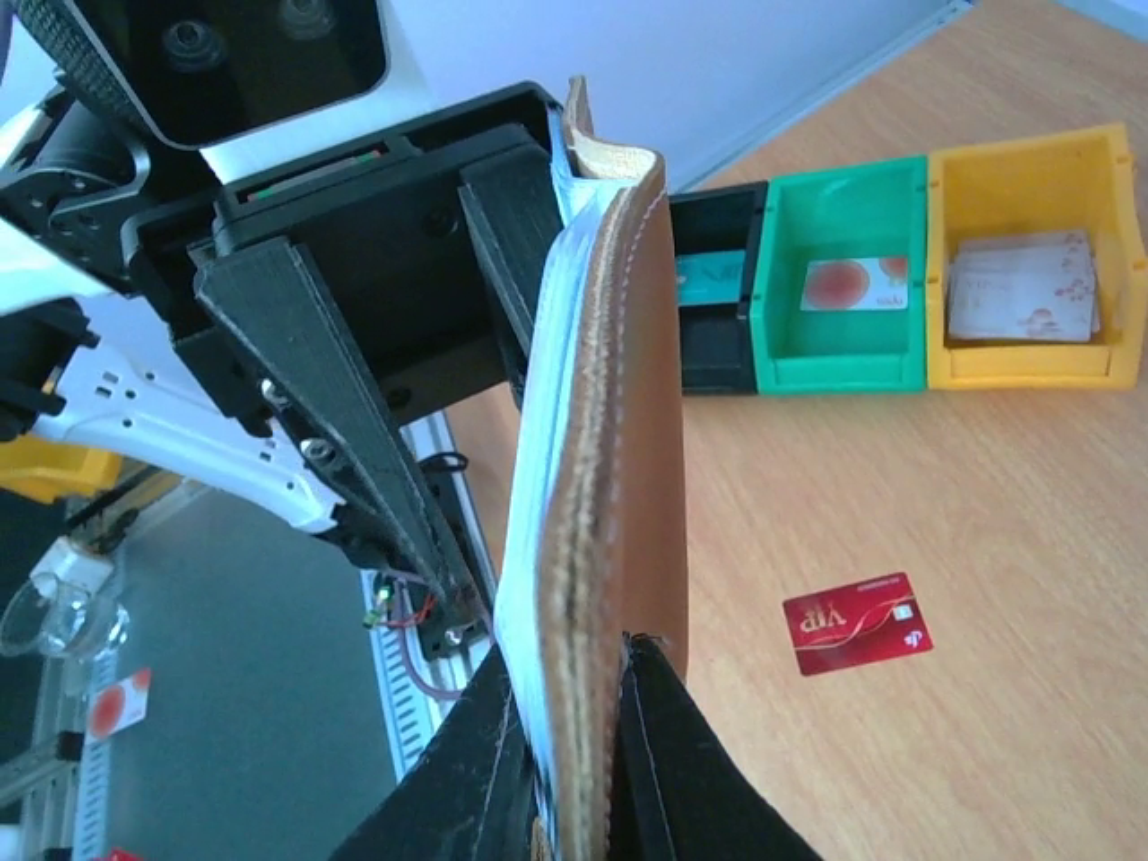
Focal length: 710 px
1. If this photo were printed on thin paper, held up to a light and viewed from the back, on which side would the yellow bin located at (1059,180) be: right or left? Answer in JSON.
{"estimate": "left"}
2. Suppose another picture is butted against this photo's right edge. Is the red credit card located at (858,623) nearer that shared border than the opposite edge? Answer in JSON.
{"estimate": "yes"}
